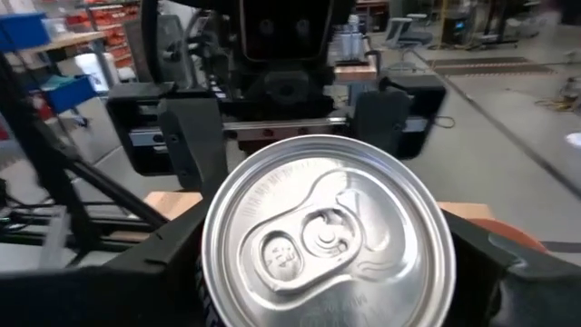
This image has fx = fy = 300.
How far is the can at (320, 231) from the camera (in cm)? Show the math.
Physical size ~ 6.3 cm
Edge pixels: (203, 231), (448, 231)
Apparent size = 448 - 203 = 245 px
Depth = focal length * physical size / apparent size = 300 * 6.3 / 245 = 7.7 cm
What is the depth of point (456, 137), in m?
2.645
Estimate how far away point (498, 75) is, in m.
3.984
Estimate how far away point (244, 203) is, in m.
0.081
